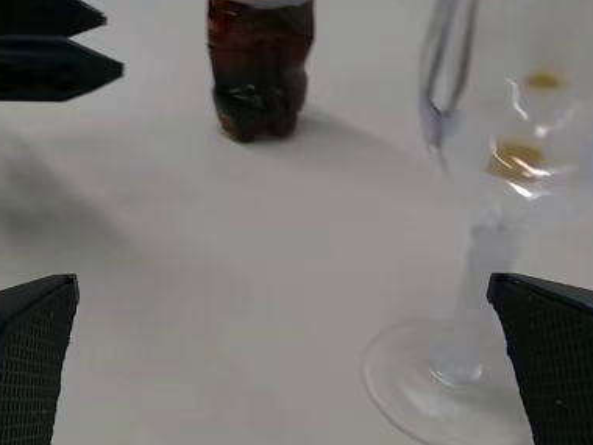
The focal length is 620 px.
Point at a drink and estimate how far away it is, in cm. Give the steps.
Pixel: (262, 32)
Edges: (213, 64), (303, 64)
Apparent span = 303 − 213 = 90 px
Physical span ≈ 5.8 cm
Distance from the camera = focal length × physical span ÷ apparent span = 620 × 5.8 ÷ 90 = 40.0 cm
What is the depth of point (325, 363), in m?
0.248
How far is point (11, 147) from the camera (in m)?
0.399
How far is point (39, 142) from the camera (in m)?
0.404
